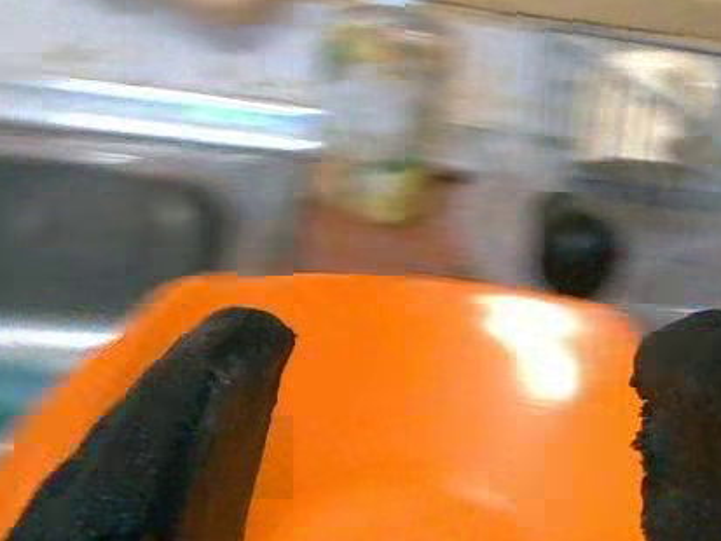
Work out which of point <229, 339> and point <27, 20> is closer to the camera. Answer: point <229, 339>
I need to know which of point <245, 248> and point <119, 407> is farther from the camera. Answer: point <245, 248>
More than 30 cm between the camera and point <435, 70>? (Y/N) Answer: Y
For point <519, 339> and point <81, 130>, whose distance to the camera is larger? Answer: point <81, 130>
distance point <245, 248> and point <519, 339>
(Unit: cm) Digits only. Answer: 19.8
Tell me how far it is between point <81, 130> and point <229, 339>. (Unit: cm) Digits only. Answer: 48.5
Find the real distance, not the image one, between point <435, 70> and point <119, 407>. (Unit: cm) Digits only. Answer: 36.9
